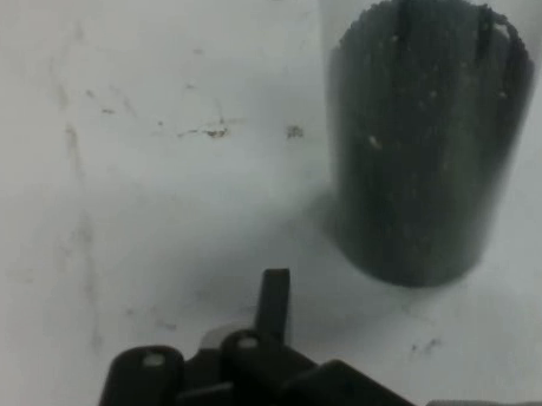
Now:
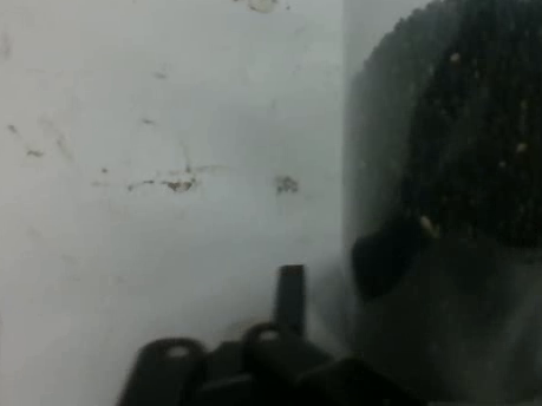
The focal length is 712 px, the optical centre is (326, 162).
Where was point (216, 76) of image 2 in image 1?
[241, 51]
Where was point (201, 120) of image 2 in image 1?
[230, 85]
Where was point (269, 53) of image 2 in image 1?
[281, 32]
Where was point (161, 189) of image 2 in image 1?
[202, 136]
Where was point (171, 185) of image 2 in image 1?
[210, 133]
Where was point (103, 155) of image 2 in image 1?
[158, 112]
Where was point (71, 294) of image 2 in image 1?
[141, 210]
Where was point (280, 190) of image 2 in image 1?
[289, 136]
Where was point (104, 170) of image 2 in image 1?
[160, 123]
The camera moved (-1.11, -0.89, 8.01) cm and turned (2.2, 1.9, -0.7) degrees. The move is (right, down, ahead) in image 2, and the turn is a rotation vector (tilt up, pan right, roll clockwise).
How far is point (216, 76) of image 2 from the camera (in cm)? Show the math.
Match in image 1: (241, 51)
Lens distortion: small
Without the rotation = (241, 51) rotated by (-2.2, -1.9, 0.7) degrees = (219, 77)
Shift in x = 219 − 216 = 3 px, too small to triangulate
Depth ≈ 26.9 cm
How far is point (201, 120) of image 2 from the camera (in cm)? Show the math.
Match in image 1: (230, 85)
Lens distortion: small
Without the rotation = (230, 85) rotated by (-2.2, -1.9, 0.7) degrees = (207, 111)
Shift in y = 111 − 120 = -9 px, too small to triangulate
Depth ≈ 25.6 cm
